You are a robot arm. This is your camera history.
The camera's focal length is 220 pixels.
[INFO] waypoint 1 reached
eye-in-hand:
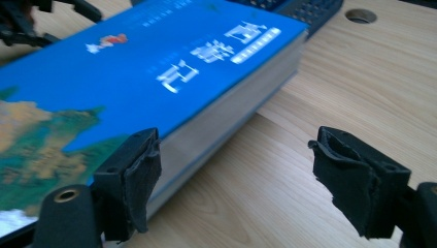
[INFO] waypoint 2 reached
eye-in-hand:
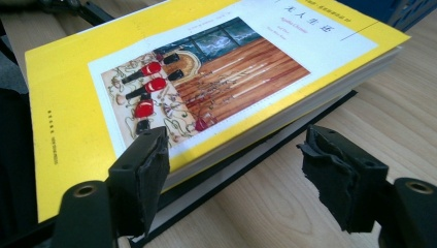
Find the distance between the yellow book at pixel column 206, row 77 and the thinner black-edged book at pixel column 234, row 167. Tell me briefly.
Roughly 6.6 centimeters in a straight line.
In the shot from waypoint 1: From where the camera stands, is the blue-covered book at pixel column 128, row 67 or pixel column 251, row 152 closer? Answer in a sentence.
The blue-covered book at pixel column 128, row 67 is nearer.
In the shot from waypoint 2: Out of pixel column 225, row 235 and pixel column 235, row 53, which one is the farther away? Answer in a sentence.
Pixel column 235, row 53 is further.
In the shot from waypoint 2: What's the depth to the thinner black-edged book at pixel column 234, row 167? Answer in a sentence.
Its depth is about 16.1 centimeters.
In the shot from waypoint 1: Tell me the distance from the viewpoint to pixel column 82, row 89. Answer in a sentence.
The camera is 15.9 centimeters from pixel column 82, row 89.
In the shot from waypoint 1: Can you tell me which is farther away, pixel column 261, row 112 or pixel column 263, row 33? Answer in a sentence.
Pixel column 261, row 112 is further.
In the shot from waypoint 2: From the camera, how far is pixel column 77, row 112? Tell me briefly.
Close to 14.6 centimeters.
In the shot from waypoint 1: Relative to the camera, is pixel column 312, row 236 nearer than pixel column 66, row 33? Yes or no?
Yes.
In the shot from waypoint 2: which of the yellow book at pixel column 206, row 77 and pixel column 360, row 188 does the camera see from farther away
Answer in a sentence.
It's the yellow book at pixel column 206, row 77.
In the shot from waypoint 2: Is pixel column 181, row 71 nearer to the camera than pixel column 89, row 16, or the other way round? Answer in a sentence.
It looks like pixel column 181, row 71 is nearer.
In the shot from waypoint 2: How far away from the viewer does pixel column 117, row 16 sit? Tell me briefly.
Roughly 27.9 centimeters from the viewpoint.
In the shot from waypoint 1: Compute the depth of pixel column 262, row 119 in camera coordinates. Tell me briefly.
About 26.1 centimeters from the camera.
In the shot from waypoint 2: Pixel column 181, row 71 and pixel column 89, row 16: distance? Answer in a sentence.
That's roughly 15.7 centimeters.
